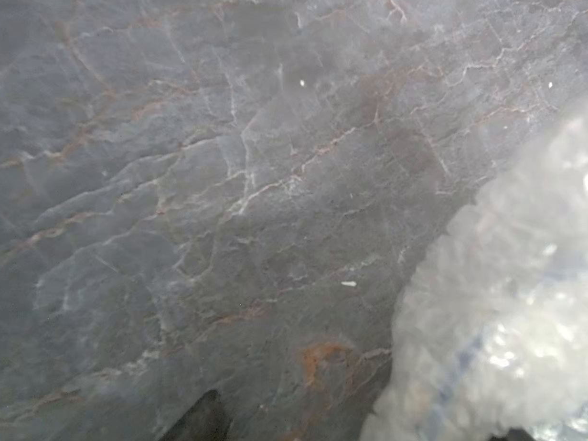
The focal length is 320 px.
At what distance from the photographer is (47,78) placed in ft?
0.34

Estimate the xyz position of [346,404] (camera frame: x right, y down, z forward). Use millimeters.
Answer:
(19, 59, 109)

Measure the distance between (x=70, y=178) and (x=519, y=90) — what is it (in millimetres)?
184

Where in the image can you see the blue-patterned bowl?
[438, 411]

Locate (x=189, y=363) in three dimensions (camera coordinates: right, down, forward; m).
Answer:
(-0.030, 0.040, 0.101)

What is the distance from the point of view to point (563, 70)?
15.1 cm

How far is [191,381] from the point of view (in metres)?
0.10

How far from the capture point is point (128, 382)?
9.8 centimetres

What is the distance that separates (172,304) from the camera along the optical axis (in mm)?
102

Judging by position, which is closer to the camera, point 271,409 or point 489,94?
point 271,409

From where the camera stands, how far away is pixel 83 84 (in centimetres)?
10.4

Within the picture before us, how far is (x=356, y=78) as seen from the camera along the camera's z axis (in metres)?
0.12

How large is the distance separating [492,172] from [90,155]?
151 mm

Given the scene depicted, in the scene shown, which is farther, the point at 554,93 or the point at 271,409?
the point at 554,93

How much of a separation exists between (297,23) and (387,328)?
112 millimetres

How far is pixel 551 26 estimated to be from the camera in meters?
0.15

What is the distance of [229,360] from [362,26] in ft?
0.41

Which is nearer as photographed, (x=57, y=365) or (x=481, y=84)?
(x=57, y=365)
